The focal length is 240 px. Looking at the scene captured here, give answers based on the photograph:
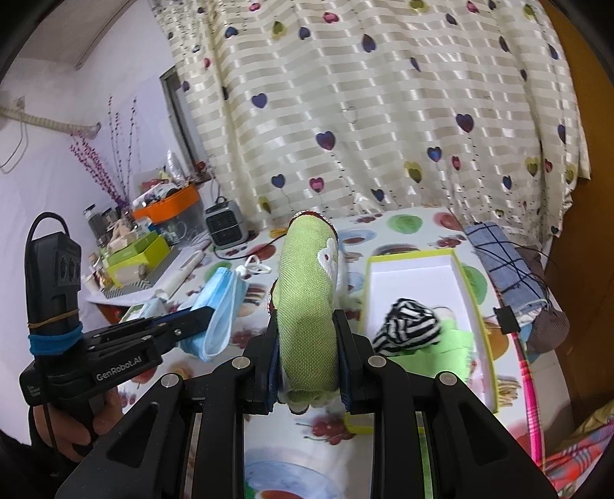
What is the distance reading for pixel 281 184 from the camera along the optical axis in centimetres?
73.0

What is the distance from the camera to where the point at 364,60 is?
1.577ft

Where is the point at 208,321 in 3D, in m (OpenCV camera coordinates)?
(-0.075, 0.050, 0.168)

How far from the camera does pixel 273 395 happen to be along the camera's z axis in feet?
0.242

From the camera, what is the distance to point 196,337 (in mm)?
160

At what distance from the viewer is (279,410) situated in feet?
0.776

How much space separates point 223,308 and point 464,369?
0.221 m

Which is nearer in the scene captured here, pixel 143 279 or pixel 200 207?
pixel 143 279

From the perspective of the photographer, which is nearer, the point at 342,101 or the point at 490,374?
the point at 490,374

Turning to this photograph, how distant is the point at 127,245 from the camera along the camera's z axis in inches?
26.49

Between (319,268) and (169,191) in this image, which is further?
(169,191)

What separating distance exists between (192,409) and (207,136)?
780mm

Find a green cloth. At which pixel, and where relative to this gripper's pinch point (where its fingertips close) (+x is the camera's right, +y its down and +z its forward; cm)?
(307, 284), offset (0.0, -2.4, -2.0)

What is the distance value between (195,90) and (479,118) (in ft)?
2.951

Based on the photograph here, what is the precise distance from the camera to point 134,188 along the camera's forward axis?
0.755 metres

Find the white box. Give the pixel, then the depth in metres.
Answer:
(415, 276), 0.362 metres

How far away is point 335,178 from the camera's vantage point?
2.389ft

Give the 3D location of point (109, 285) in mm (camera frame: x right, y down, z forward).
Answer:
(-805, 113, 723)

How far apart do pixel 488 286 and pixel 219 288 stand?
1.219 feet
